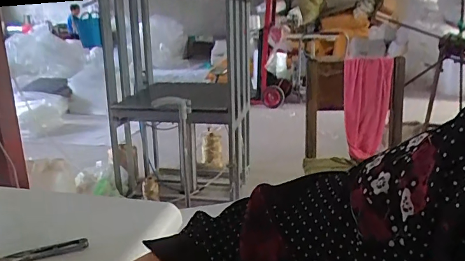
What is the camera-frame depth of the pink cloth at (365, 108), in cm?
153.0
